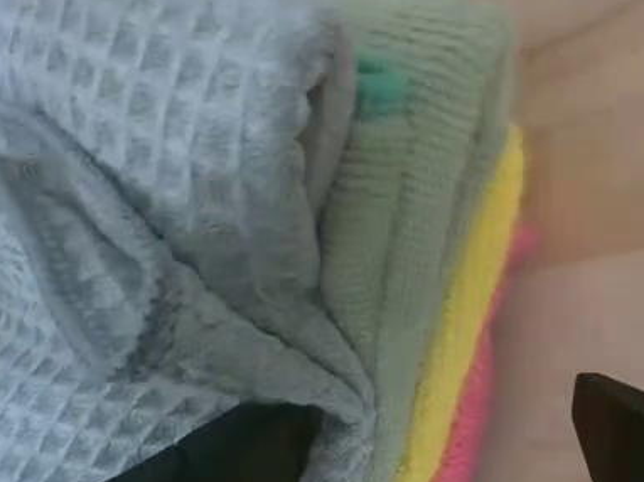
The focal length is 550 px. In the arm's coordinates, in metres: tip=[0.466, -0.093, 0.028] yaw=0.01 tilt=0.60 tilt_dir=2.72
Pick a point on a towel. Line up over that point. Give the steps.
Towel: at (439, 36)
Spot straight below the gripper: (440, 390)
Gap right in the picture ~ 0.000 m
Gap up in the picture ~ 0.068 m
Picture right, in the arm's axes = (cos(yaw), sin(yaw)) = (cos(0.01), sin(0.01)) = (1.000, 0.010)
Picture up, in the arm's axes = (-sin(yaw), cos(yaw)) = (-0.010, 1.000)
Move = gap right * picture right + gap up * picture up = 0.000 * (1.000, 0.010) + 0.068 * (-0.010, 1.000) = (-0.001, 0.068) m
Target = tip + move = (0.466, -0.093) + (-0.001, 0.068) = (0.465, -0.025) m
Distance to move = sqrt((-0.001)**2 + 0.068**2) = 0.068 m
Lined up before the move (within 0.02 m)? 0.068 >= 0.02, so no
